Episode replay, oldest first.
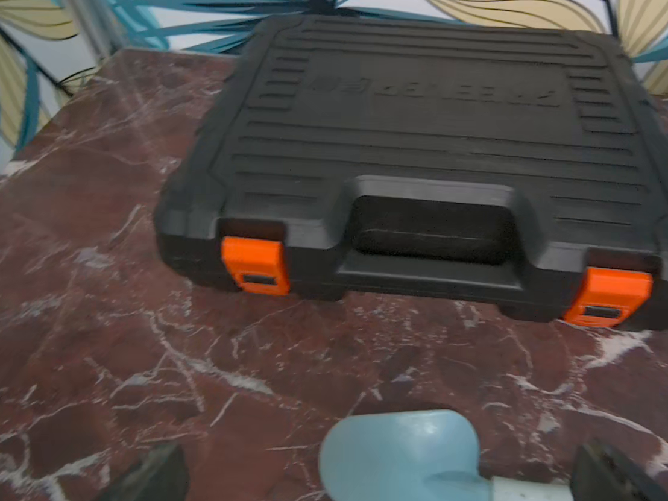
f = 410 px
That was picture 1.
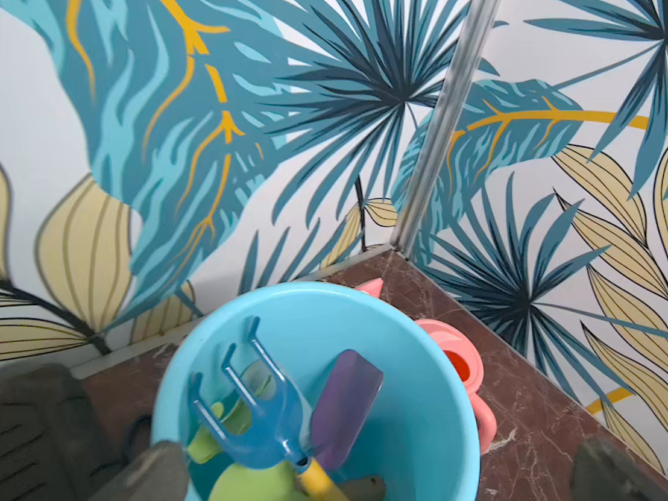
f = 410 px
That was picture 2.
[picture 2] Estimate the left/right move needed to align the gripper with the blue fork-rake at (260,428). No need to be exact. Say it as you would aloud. Three inches left
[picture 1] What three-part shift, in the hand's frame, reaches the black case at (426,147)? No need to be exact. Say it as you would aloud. One inch right, then zero inches up, then nine inches forward
